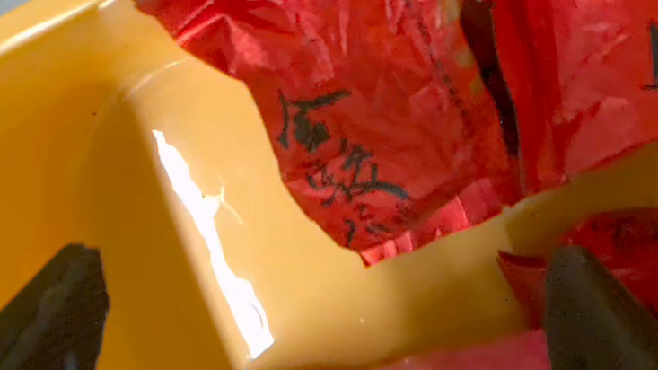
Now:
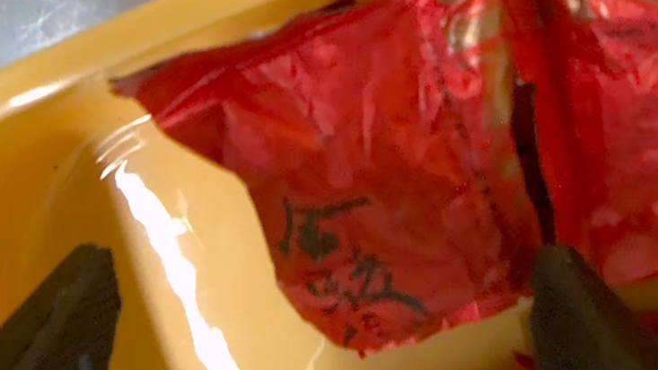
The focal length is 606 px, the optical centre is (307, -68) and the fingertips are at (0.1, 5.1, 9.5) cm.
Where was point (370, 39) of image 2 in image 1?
out of view
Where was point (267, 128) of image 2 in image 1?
[263, 35]
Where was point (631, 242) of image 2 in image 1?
[584, 133]
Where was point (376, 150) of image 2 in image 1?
[351, 48]
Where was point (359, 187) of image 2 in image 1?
[340, 80]
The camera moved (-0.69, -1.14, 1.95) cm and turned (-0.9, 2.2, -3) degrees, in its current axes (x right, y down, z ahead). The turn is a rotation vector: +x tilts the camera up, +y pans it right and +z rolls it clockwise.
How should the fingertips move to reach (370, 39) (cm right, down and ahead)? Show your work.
Same point in image 1: out of view, so can't triangulate
Depth by eye ≈ 8.4 cm
Right of the camera = (x - centre x) × depth / focal length = (370 - 307) × 8.4 / 606 = 0.9 cm
Down from the camera = (y - centre y) × depth / focal length = (39 - (-68)) × 8.4 / 606 = 1.5 cm
From the fingertips = (right, down, depth) - fingertips = (0.9, 1.5, 8.4) - (0.1, 5.1, 9.5) = (0.8, -3.6, -1.1) cm
Between the fingers? no
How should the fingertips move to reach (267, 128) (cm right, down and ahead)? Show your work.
Same point in image 1: (263, 35)
Lens distortion: small
With the camera's turn undone = (263, 35) rotated by (0.9, -2.2, 3) degrees = (235, 23)
Shift in y = 23 - 128 = -105 px
Pixels from centre = 23 - (-68) = 91 px
Depth = (focal length × move down - pixels from centre × move ahead) / shift = (606 × (-1.14) - 91 × 1.95) / (-105) = (-690.84 - 177.45) / (-105) = -868.29 / (-105) = 8.3 cm
Right of the camera ≈ -0.5 cm
Down from the camera ≈ 2.5 cm
From the fingertips = (right, down, depth) - fingertips = (-0.5, 2.5, 8.3) - (0.1, 5.1, 9.5) = (-0.6, -2.6, -1.2) cm
Between the fingers? no
